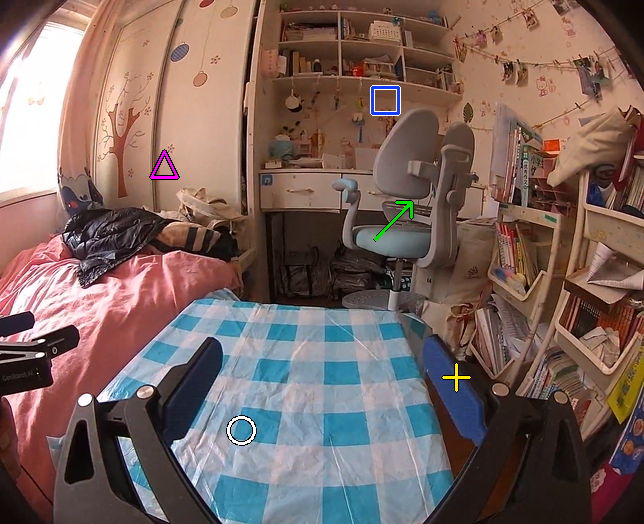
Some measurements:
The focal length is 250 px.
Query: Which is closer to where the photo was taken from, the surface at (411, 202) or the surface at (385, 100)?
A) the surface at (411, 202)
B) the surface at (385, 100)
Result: A) the surface at (411, 202)
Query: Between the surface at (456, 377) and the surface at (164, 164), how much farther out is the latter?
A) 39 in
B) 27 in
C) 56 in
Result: A) 39 in
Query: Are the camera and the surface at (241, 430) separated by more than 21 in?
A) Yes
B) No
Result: B) No
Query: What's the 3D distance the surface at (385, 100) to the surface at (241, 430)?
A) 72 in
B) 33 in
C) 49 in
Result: A) 72 in
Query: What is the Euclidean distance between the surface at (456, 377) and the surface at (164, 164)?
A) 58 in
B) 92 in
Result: A) 58 in
